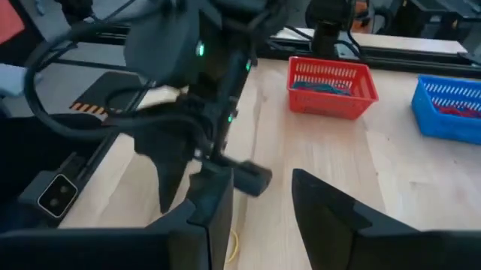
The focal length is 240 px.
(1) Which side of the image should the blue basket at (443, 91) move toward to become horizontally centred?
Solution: Left
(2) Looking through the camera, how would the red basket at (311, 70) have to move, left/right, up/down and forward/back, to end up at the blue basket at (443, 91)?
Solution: 24.1 cm to the right, then 4.7 cm down, then 3.6 cm back
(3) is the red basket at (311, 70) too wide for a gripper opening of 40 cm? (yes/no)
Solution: No
